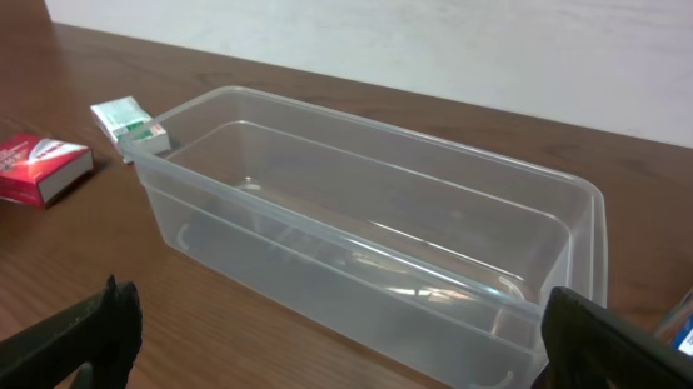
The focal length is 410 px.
What forward distance along the tool axis separates the fingertips from the container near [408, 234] in m?
0.234
Is the target, the container, left or right of where the fingers are?
right
